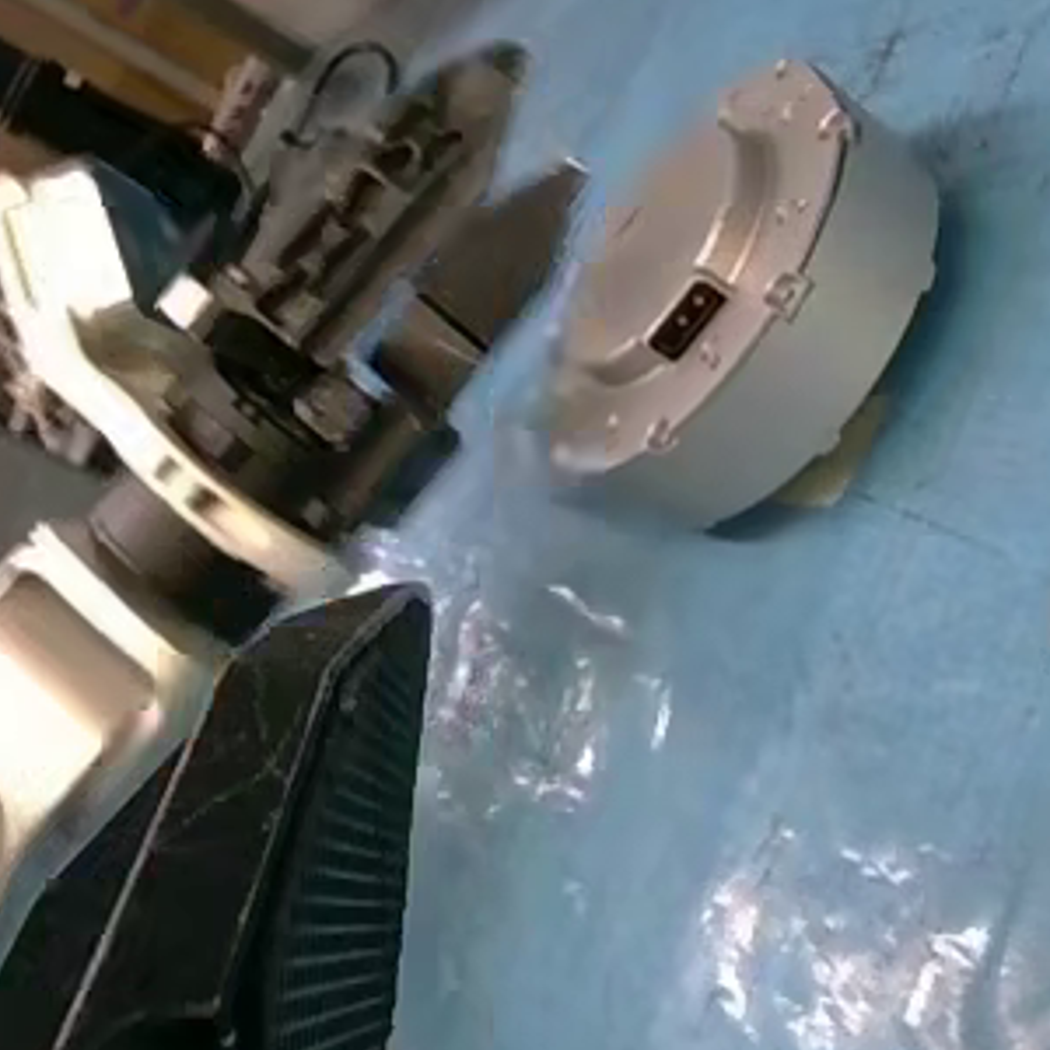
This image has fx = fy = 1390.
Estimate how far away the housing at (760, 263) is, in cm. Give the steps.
True size: about 9.0 cm
Endpoints: (623, 502), (852, 105)
Size in pixels = sqrt((852 - 623)^2 + (502 - 105)^2) = 458 px
Distance from the camera = focal length * true size / size in pixels = 1390 * 9.0 / 458 = 27.3 cm
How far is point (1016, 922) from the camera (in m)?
0.200
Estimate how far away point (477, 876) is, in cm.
33.4
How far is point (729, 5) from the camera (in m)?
0.483
